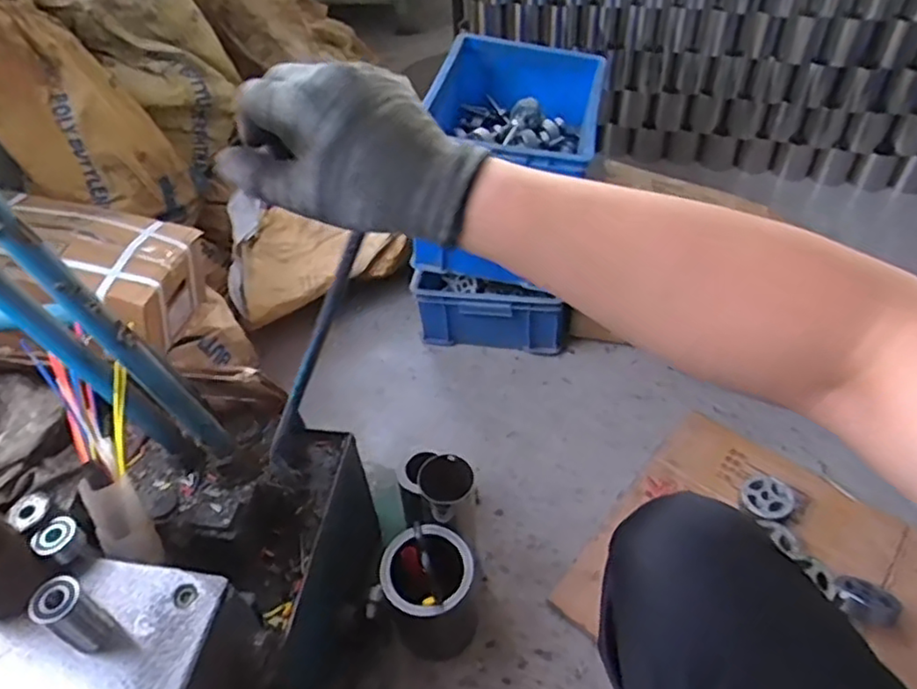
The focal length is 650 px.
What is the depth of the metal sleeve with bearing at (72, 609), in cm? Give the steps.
Edges: (36, 591), (111, 641)
Real size ~ 7.0 cm
Size in pixels = sqrt((111 - 36)**2 + (641 - 591)**2) = 90 px
Distance = focal length * real size / size in pixels = 650 * 7.0 / 90 = 50.6 cm
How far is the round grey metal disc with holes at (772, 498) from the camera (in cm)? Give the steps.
Edges: (742, 485), (794, 512)
Real size ~ 9.4 cm
Size in pixels = sqrt((794 - 742)**2 + (512 - 485)**2) = 59 px
Distance = focal length * real size / size in pixels = 650 * 9.4 / 59 = 103.6 cm
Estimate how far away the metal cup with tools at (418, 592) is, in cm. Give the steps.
Edges: (430, 523), (430, 660)
Real size ~ 18.4 cm
Size in pixels = 660 - 523 = 137 px
Distance = focal length * real size / size in pixels = 650 * 18.4 / 137 = 87.3 cm
